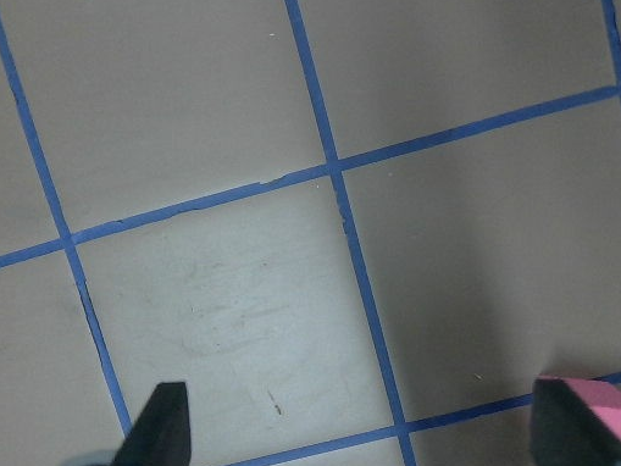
<question>Tell me if pixel column 238, row 77 is beyond 0.3 m from the camera.</question>
<answer>Yes.</answer>
<question>I need to know: is pixel column 269, row 49 over 1 m from the camera?</question>
<answer>No.</answer>
<question>What's the distance from my viewpoint to pixel column 48, row 412?</question>
<answer>0.510 m.</answer>
